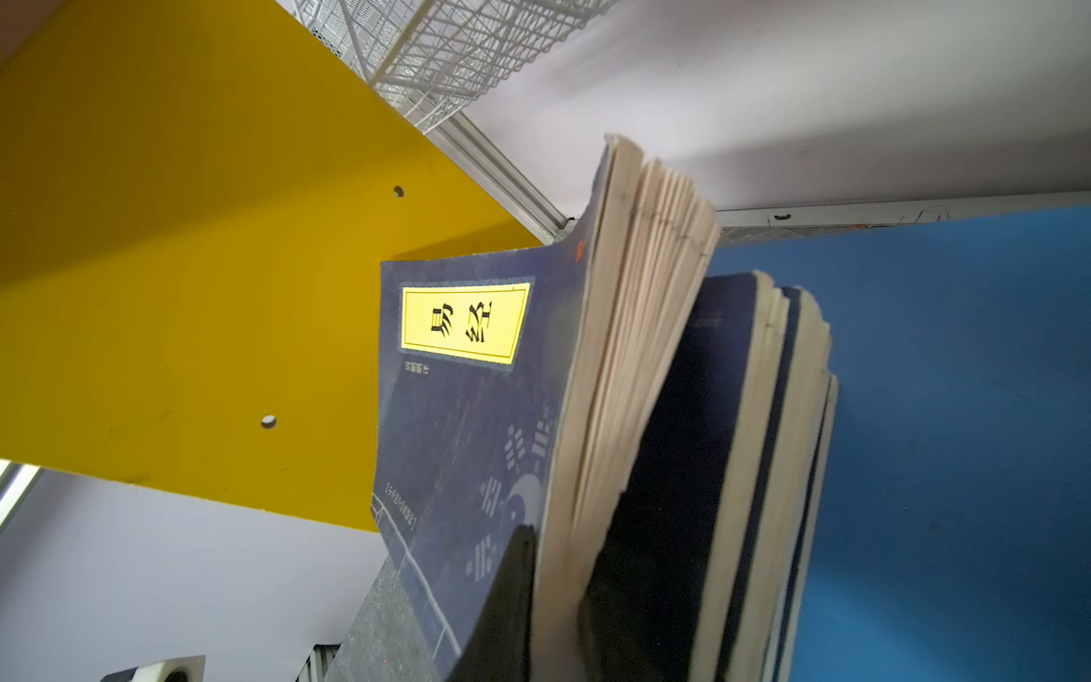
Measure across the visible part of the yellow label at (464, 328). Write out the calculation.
Real size ≈ 2.7 cm
Endpoints: (463, 358), (466, 286)
Size in the image = sqrt((466 - 463)^2 + (358 - 286)^2) = 72 px
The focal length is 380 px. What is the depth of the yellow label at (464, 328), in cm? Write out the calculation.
Depth = focal length * real size / size in the image = 380 * 2.7 / 72 = 14.2 cm
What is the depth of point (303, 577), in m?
0.550
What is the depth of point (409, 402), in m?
0.180
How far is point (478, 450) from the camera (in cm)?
12.8
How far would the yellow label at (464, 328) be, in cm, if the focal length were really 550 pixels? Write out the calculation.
Depth = focal length * real size / size in the image = 550 * 2.7 / 72 = 20.6 cm
